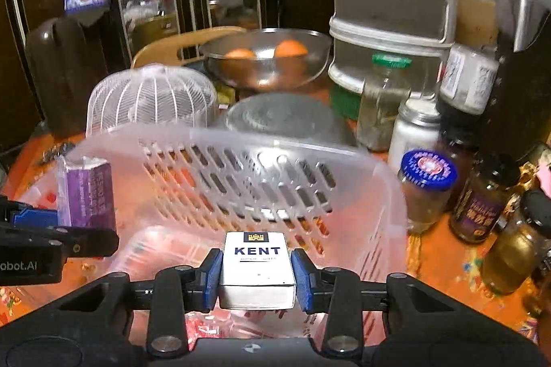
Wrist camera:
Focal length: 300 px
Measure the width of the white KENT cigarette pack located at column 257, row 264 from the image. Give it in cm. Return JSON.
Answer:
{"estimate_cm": 2.9}
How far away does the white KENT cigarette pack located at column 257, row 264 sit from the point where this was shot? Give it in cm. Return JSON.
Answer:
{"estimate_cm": 12.3}
